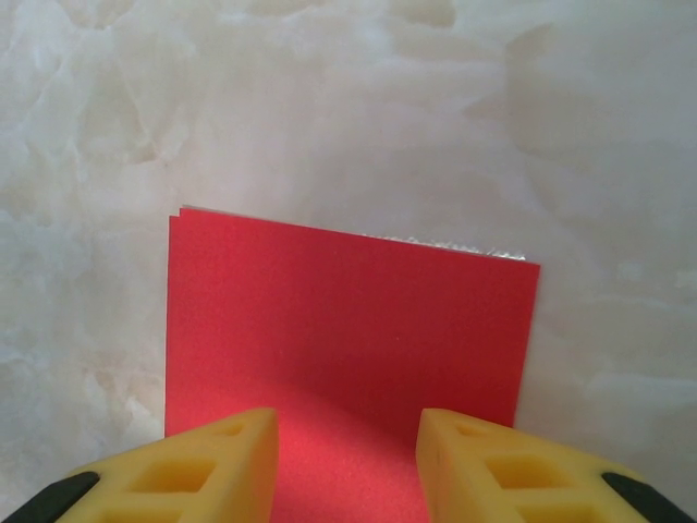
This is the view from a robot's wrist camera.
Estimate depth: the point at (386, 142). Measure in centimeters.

Depth: 9.1 centimeters.

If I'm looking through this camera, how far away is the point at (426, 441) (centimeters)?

8.7 centimeters, roughly.

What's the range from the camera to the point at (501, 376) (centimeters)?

8.5 centimeters or so.

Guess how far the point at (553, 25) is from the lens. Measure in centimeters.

Looks like 7.5 centimeters.

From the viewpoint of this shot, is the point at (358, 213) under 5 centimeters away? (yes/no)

No

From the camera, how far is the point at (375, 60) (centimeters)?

Around 9.0 centimeters.

